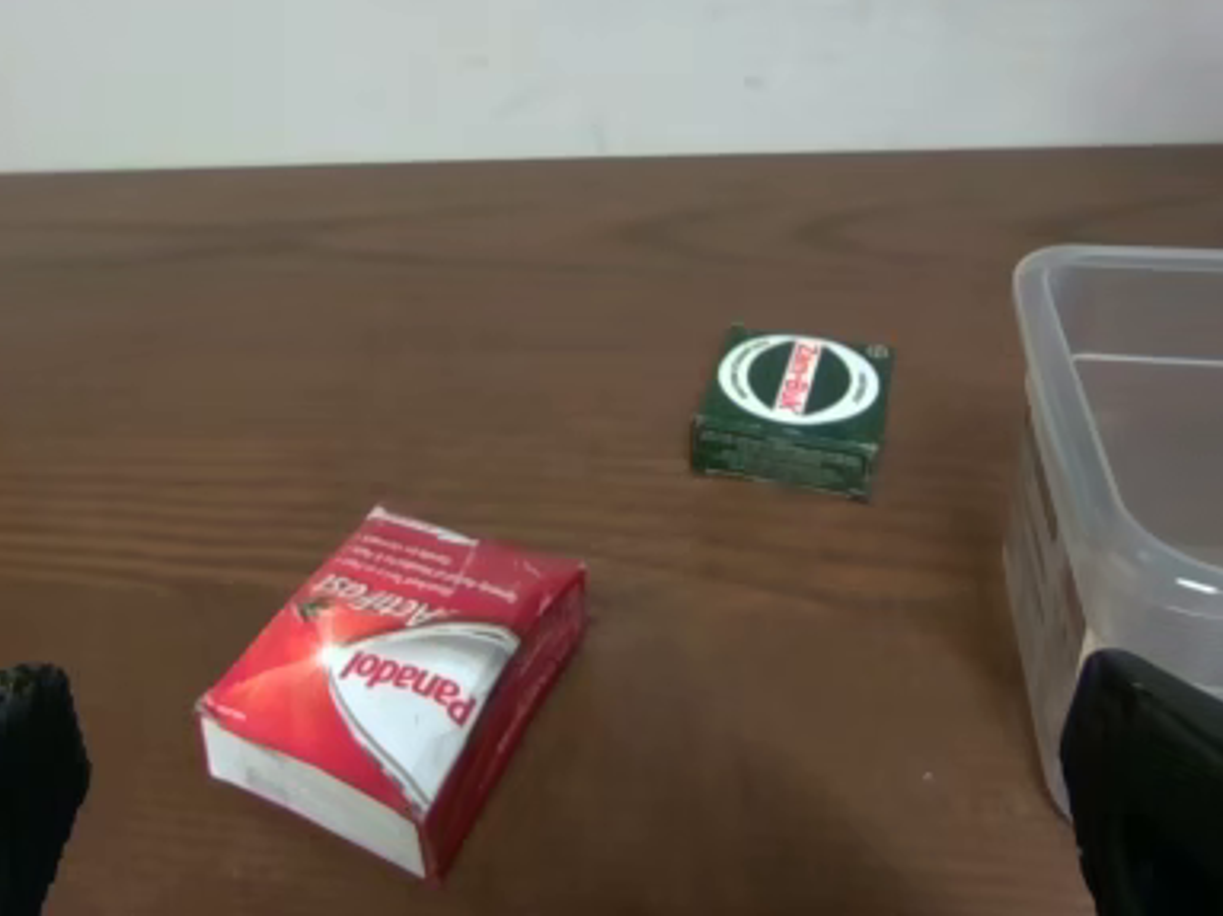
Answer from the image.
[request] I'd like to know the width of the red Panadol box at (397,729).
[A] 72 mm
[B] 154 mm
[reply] A
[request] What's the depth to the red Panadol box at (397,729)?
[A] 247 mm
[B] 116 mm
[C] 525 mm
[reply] A
